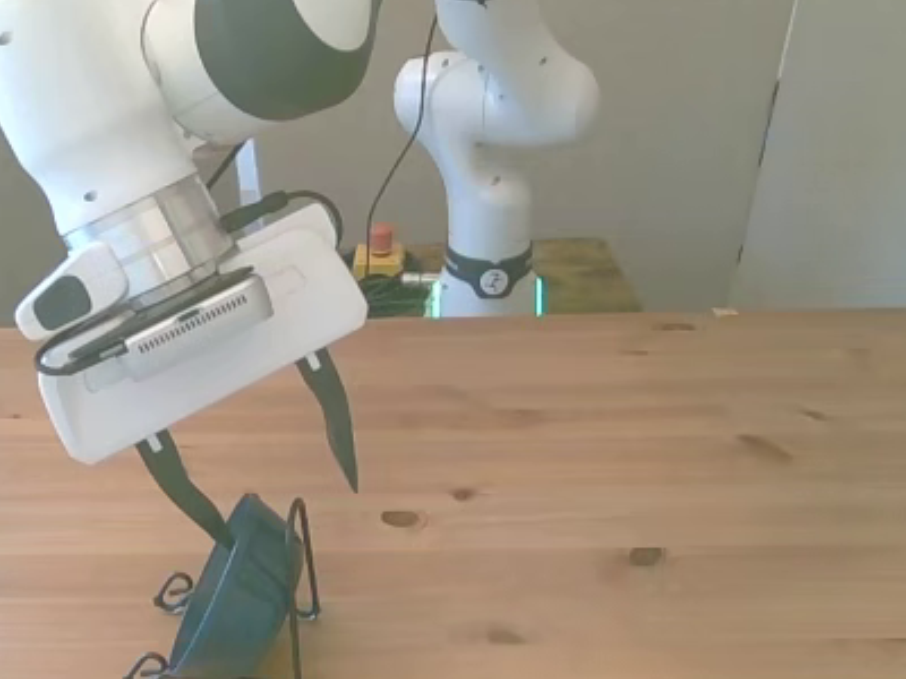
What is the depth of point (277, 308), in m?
0.53
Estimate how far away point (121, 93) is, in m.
0.47
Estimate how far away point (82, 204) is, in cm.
47.8
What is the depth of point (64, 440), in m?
0.52
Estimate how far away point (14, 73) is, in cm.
45.5
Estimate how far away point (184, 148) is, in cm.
52.4
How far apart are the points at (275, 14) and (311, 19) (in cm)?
1.9
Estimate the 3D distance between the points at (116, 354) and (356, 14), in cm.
23.2
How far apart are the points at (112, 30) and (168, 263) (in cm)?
12.6
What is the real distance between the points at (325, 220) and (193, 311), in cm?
9.7
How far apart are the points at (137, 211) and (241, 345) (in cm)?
10.1
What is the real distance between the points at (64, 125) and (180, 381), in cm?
15.6
